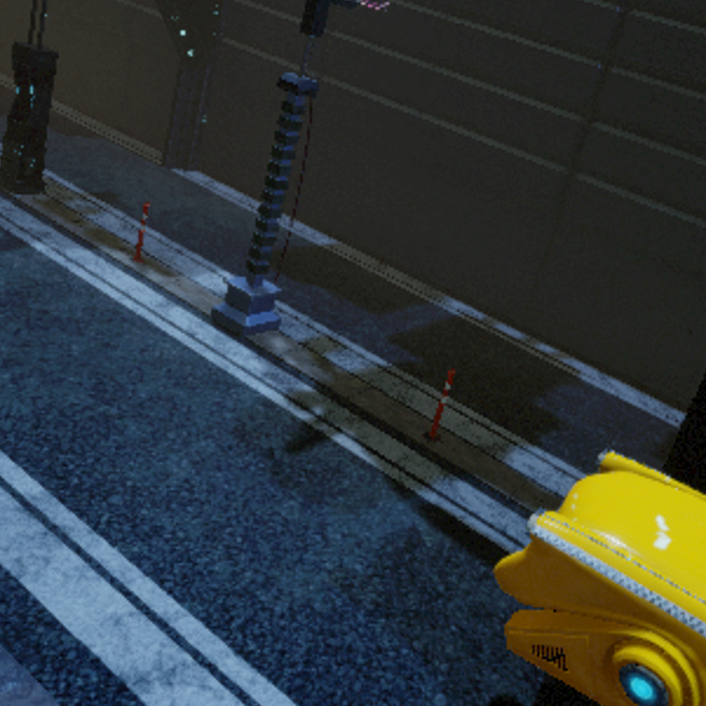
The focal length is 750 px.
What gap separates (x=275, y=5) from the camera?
52.2ft

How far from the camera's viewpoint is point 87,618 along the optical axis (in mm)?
6294

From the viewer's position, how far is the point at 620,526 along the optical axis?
5595mm

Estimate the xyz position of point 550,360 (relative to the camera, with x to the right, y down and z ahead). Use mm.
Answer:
(3451, 104, 12698)

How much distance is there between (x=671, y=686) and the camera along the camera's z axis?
16.2 feet

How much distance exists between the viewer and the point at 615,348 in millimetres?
12654

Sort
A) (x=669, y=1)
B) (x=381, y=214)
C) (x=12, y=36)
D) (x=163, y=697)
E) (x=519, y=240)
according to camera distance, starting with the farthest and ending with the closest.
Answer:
(x=12, y=36), (x=381, y=214), (x=519, y=240), (x=669, y=1), (x=163, y=697)

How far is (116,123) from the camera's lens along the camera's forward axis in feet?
65.4

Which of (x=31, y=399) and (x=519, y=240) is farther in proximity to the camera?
(x=519, y=240)

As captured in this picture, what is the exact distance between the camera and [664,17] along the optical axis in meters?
11.1

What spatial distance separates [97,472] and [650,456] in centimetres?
705

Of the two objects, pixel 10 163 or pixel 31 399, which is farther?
pixel 10 163

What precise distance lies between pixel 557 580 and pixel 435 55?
10.8m

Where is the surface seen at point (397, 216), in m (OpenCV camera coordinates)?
(0.96, -2.79, 15.04)

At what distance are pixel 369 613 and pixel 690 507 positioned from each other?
2.86 metres

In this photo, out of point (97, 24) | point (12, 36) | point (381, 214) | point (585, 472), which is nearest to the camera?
point (585, 472)

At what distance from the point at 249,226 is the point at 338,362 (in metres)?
5.49

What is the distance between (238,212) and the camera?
52.6ft

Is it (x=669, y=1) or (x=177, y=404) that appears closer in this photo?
(x=177, y=404)

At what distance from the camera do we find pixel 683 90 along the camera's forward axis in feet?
35.5

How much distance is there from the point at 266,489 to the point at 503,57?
873 cm

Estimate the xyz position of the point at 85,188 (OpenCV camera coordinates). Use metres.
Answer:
(-4.87, -3.19, 15.10)

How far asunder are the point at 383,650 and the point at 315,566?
105 cm
